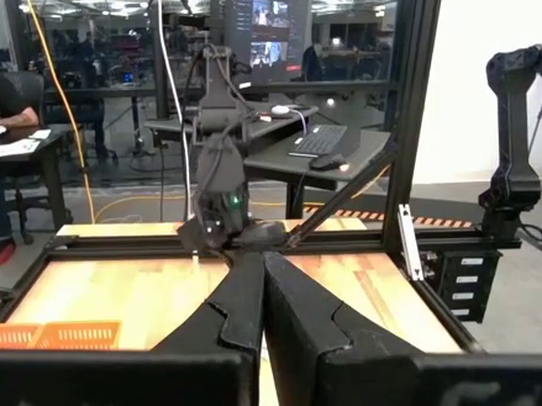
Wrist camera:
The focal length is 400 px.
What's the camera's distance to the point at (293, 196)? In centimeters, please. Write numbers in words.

one hundred twenty-seven centimetres

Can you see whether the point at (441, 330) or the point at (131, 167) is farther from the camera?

the point at (131, 167)

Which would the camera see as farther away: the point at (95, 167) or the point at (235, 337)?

the point at (95, 167)

